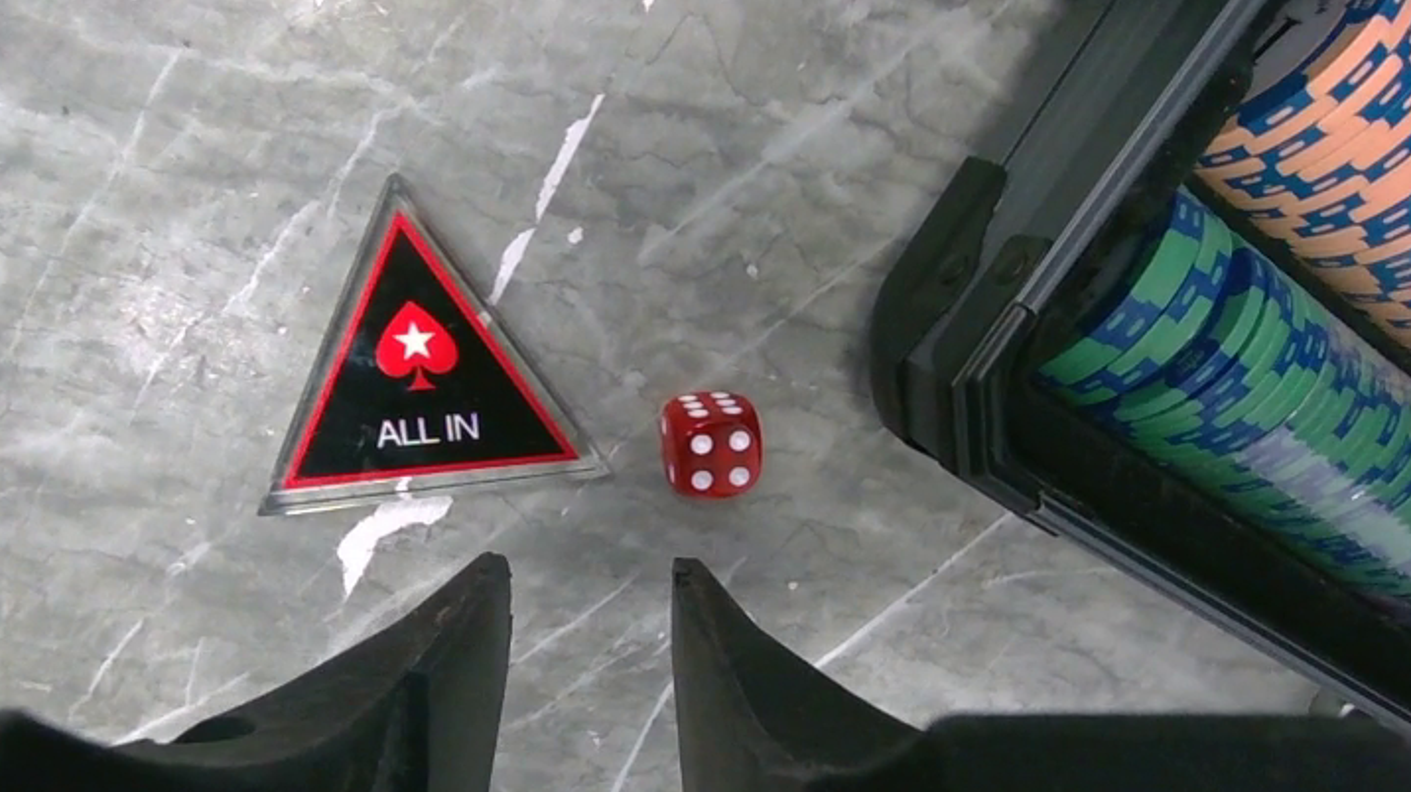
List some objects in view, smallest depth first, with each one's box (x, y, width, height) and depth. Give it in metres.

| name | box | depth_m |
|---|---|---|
| black triangular all-in button | [262, 177, 343, 337] | 0.165 |
| red dice | [660, 392, 103, 106] | 0.168 |

